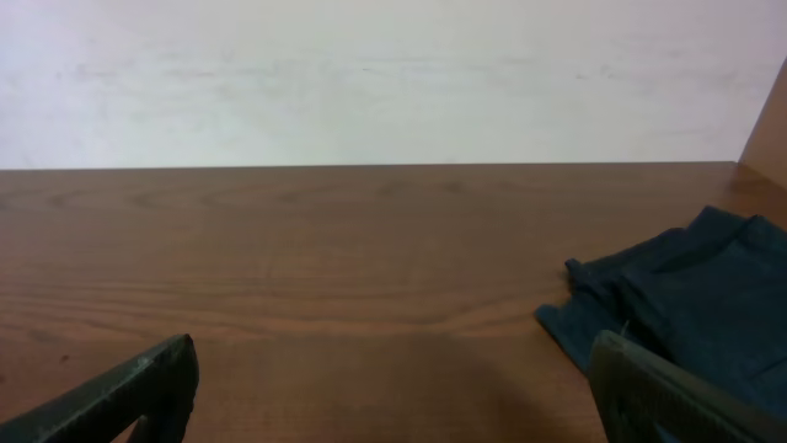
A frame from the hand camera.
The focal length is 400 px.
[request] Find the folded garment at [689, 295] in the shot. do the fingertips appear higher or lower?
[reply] lower
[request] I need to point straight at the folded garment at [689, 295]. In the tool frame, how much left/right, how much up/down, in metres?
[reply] 0.246 to the right and 0.122 down
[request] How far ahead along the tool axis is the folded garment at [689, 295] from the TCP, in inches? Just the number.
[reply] 7.9
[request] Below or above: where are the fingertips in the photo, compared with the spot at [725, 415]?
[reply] above
